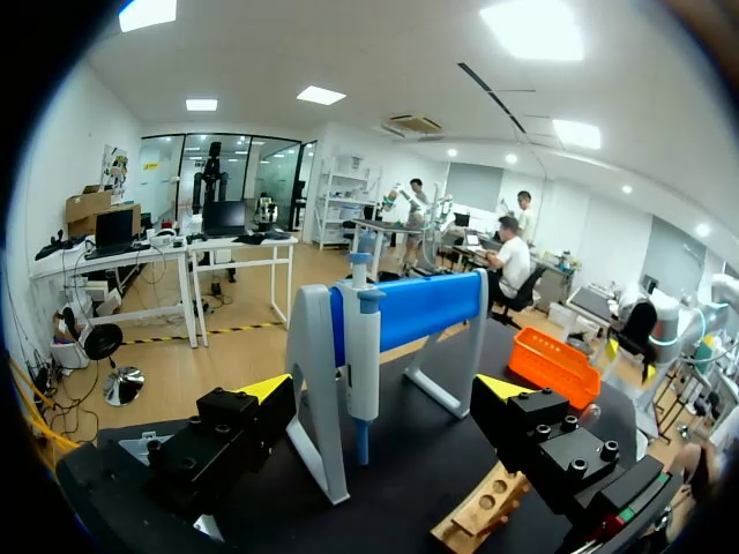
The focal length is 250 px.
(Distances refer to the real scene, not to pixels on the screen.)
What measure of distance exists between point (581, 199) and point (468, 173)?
2820mm

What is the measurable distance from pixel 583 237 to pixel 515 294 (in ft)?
10.61

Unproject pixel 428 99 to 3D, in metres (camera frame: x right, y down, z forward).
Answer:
(0.625, -2.511, 2.496)

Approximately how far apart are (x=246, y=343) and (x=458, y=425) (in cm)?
167.7

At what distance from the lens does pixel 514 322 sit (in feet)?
8.12

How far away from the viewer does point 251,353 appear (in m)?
1.52

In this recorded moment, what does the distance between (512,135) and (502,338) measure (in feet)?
12.16

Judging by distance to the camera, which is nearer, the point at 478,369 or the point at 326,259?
the point at 478,369

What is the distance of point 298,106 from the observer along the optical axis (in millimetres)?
3173

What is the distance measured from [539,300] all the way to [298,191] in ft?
18.01

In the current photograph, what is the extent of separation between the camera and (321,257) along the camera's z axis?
3.89 m

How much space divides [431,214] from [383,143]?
2.70 m

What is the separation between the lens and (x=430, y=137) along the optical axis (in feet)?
13.46

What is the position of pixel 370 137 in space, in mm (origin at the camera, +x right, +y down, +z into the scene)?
(-244, -3154, 4420)

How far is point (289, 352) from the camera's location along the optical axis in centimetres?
23.0

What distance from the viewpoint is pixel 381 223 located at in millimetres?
3432

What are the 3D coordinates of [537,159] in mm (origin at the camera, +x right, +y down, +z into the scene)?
(2782, -2313, 3286)

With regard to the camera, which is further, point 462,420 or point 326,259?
point 326,259

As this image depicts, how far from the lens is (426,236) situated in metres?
2.98

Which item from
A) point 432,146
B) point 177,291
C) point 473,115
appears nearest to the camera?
point 177,291

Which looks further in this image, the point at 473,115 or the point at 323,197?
the point at 323,197

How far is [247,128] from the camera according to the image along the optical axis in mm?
3847

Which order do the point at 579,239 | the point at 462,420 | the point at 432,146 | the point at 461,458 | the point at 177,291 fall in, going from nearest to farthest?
the point at 461,458 → the point at 462,420 → the point at 177,291 → the point at 579,239 → the point at 432,146
